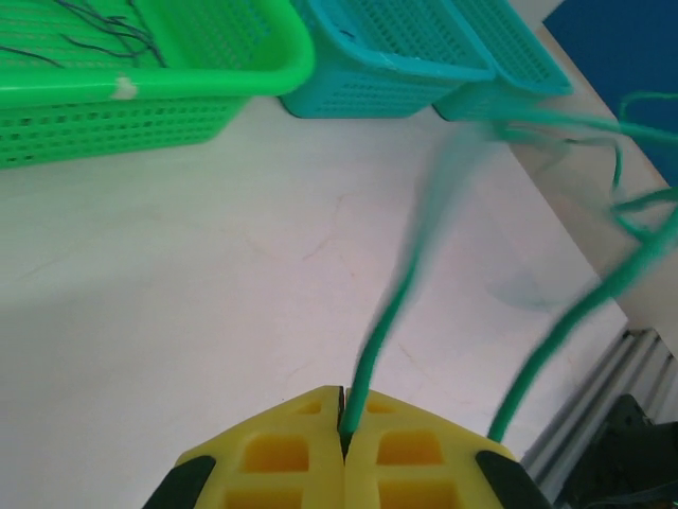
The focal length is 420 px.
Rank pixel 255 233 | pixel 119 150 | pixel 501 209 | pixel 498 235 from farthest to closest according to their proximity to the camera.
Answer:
1. pixel 501 209
2. pixel 498 235
3. pixel 255 233
4. pixel 119 150

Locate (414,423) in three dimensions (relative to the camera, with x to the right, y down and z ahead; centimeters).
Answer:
(1.3, 3.0, 7.3)

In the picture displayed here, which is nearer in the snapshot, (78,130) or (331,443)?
(331,443)

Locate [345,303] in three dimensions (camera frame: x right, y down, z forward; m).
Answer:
(0.005, 0.038, 0.318)

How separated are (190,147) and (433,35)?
0.342 m

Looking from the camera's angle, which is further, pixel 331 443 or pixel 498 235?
pixel 498 235

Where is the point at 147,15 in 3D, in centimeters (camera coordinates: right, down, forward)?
(-15.8, -19.6, 33.9)

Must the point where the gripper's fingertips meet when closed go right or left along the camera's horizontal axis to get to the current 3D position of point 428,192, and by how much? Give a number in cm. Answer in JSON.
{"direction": "right", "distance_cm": 9.2}

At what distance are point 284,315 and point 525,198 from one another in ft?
1.491

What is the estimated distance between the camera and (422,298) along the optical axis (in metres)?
0.369

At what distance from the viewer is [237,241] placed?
29.1 centimetres

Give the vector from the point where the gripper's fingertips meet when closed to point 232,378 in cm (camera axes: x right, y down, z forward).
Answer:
(-6.4, 3.8, 15.0)

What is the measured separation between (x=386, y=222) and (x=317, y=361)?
163 millimetres

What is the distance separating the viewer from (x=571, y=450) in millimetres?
381

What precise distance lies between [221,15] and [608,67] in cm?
58.5

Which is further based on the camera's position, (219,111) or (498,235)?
(498,235)

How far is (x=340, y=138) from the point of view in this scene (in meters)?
0.418

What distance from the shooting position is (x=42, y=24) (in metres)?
0.282

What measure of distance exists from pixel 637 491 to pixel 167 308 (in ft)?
1.387

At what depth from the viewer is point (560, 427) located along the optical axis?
0.391 metres

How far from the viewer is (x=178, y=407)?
21.9 cm

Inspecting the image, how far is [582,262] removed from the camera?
596 mm

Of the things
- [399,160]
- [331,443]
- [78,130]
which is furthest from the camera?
[399,160]

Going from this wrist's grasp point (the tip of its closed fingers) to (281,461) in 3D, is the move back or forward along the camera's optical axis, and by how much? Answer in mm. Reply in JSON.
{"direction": "back", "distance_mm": 21}

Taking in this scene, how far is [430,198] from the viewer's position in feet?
1.419

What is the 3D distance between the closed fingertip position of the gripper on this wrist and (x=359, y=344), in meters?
0.216

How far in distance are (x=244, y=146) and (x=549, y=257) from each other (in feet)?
1.384
